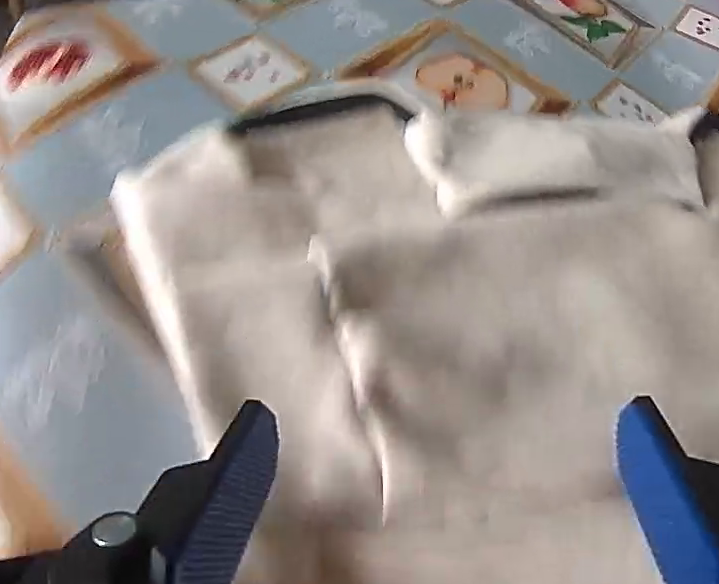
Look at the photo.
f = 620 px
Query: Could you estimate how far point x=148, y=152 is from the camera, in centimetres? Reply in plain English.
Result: Point x=148, y=152 is at a depth of 33.4 cm.
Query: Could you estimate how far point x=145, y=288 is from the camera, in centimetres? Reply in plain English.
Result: Point x=145, y=288 is at a depth of 28.6 cm.
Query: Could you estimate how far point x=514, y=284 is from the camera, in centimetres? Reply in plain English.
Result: Point x=514, y=284 is at a depth of 29.3 cm.
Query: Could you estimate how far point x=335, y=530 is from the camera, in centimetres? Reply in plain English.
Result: Point x=335, y=530 is at a depth of 21.2 cm.
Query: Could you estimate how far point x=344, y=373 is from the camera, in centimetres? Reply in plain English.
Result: Point x=344, y=373 is at a depth of 25.1 cm.
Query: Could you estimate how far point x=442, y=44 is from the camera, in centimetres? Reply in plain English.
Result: Point x=442, y=44 is at a depth of 43.7 cm.
